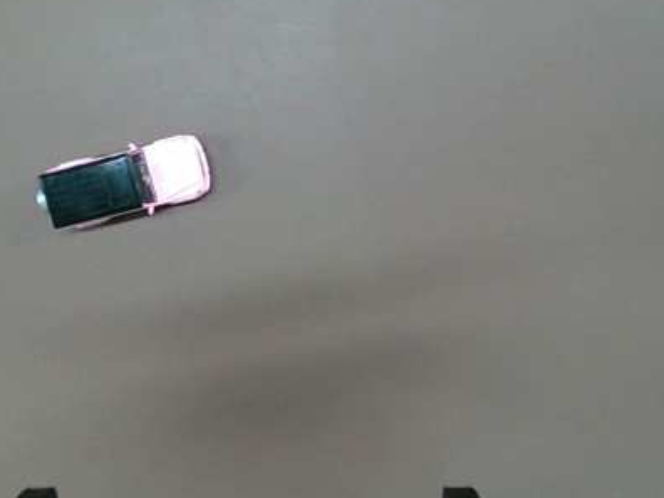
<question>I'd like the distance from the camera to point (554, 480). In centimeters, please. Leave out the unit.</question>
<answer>59.7</answer>
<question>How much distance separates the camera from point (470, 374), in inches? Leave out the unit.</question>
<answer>22.6</answer>
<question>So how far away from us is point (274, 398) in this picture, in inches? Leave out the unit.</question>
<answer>22.2</answer>
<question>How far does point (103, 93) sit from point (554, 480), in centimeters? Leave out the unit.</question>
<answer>51.7</answer>
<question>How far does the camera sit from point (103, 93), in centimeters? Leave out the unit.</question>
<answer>51.2</answer>
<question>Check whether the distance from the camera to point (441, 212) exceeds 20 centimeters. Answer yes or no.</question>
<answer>Yes.</answer>
